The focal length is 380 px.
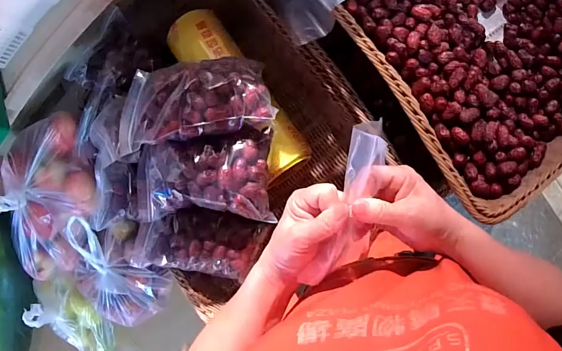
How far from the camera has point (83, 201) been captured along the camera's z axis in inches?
22.16

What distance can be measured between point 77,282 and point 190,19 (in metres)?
0.487

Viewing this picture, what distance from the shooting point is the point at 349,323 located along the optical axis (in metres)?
0.268

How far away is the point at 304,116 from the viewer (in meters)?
0.622

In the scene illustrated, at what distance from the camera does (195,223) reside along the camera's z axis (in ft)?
1.730

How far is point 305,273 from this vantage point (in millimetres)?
340

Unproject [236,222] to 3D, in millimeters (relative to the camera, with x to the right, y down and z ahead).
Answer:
(-65, 69, 543)

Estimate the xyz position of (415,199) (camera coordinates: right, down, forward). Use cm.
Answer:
(11.9, 2.3, 31.9)

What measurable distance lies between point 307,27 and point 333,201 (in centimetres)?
34.0

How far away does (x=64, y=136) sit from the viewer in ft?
1.856

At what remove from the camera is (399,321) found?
262 mm

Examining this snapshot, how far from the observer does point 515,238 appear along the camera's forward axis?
3.733ft

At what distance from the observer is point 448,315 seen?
24.5 centimetres

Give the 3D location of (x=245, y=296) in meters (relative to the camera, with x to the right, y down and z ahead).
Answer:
(-0.038, 0.121, 0.363)
